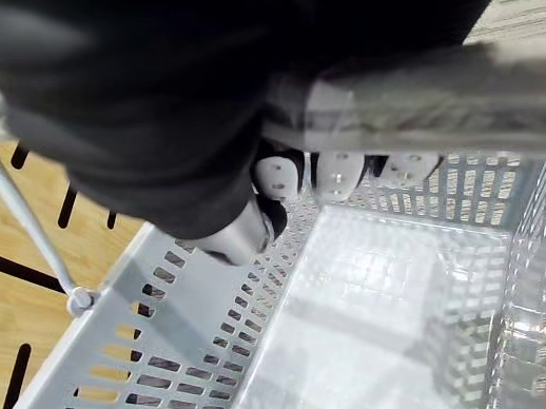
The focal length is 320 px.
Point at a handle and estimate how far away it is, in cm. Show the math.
Position in the image: (452, 101)
Edges: (441, 50), (441, 152)
Size in the image = 152 - 50 = 102 px
True size ~ 1.7 cm
Depth = focal length * true size / size in the image = 320 * 1.7 / 102 = 5.3 cm
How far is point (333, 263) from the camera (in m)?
0.365
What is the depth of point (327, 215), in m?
0.382
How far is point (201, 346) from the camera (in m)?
0.277
